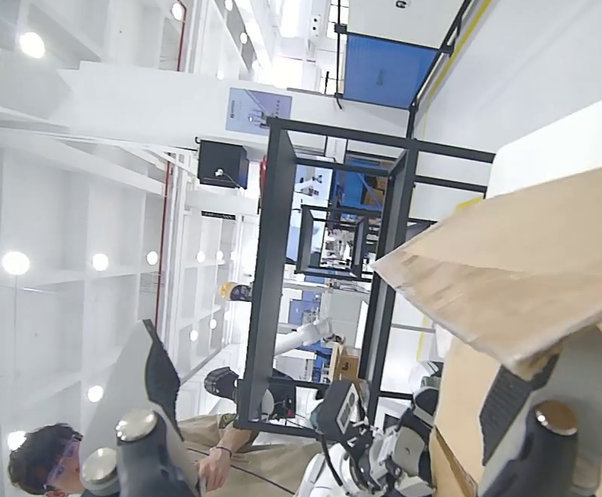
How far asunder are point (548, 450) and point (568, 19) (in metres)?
2.164

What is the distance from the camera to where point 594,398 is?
0.063 metres

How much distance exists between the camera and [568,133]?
45.7cm

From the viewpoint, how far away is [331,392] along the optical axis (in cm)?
44.9

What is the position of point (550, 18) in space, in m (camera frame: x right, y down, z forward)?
(1.220, -1.144, 1.678)

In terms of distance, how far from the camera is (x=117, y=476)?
0.248ft

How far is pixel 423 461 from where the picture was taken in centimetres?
39.9

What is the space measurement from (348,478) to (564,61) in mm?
1933

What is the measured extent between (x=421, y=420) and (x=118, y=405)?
0.408 meters

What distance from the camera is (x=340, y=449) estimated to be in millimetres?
461

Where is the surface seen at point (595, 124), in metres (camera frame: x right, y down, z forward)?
(0.357, -0.153, 0.402)

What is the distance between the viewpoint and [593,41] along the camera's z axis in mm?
1331

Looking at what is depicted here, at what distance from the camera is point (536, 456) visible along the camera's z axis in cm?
5.6

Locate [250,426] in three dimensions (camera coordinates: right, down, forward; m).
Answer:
(-0.125, 0.445, 0.902)

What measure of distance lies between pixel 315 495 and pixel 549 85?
1.953 m

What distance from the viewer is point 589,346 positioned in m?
0.069
